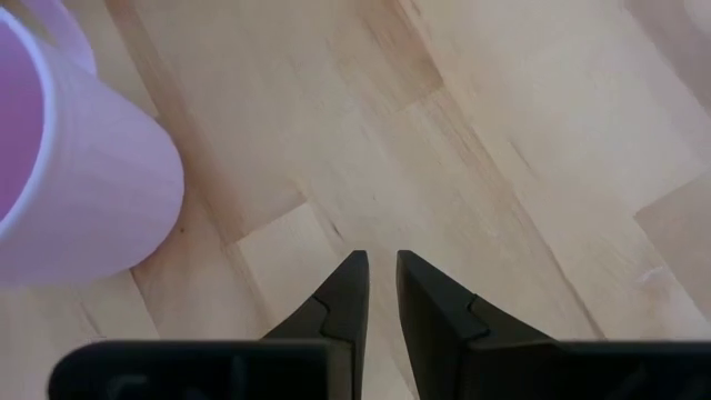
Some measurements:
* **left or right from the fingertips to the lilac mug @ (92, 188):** left
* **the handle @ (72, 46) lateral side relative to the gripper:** left
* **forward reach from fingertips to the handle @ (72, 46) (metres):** 0.08
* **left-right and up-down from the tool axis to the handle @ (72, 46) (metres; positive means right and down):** [-0.14, -0.07]
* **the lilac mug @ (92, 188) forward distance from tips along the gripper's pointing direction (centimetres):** 1
